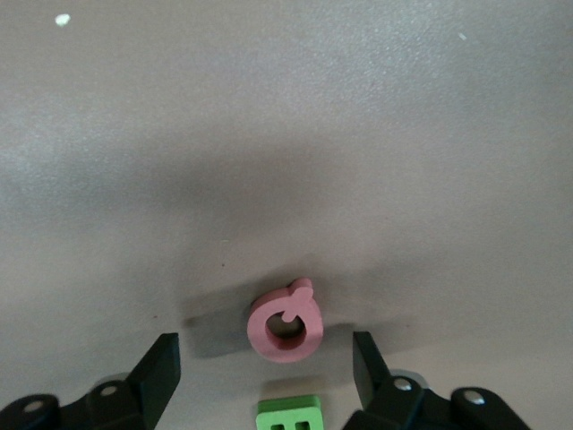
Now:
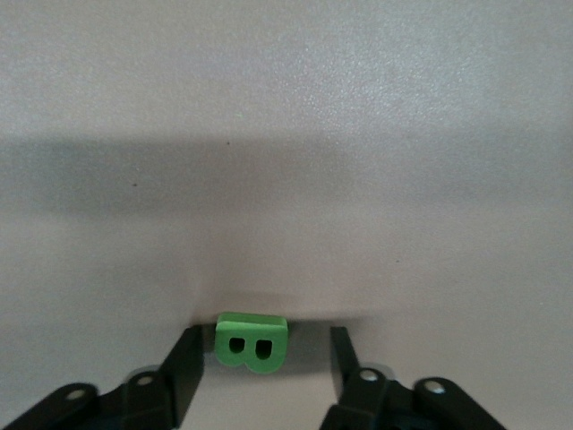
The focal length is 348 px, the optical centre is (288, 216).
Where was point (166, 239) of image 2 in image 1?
[193, 354]
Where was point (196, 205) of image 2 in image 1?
[210, 322]
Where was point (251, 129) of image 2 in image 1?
[239, 249]
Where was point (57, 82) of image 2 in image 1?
[70, 254]
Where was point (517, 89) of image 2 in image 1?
[484, 145]
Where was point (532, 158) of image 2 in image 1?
[518, 203]
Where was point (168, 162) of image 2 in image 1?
[177, 293]
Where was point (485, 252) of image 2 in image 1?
[495, 298]
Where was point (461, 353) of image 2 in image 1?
[497, 393]
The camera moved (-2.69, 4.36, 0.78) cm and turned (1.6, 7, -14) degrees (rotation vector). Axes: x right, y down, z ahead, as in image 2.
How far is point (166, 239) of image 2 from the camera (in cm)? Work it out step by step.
Same point in image 1: (193, 354)
Lens distortion: small
Without the rotation = (193, 354) rotated by (-1.6, -7, 14) degrees = (110, 338)
Parallax in y = 338 - 239 = 99 px
Pixels from centre = 338 - 216 = 122 px
Depth = (focal length * move down - pixels from centre * move ahead) / parallax = (348 * 4.36 - 122 * 0.78) / 99 = (1517.28 - 95.16) / 99 = 1422.12 / 99 = 14.4 cm
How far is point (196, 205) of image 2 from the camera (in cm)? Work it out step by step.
Same point in image 1: (210, 322)
Lens distortion: small
Without the rotation = (210, 322) rotated by (-1.6, -7, 14) degrees = (137, 309)
Parallax in y = 309 - 205 = 104 px
Pixels from centre = 309 - 216 = 93 px
Depth = (focal length * move down - pixels from centre * move ahead) / parallax = (348 * 4.36 - 93 * 0.78) / 104 = (1517.28 - 72.54) / 104 = 1444.74 / 104 = 13.9 cm
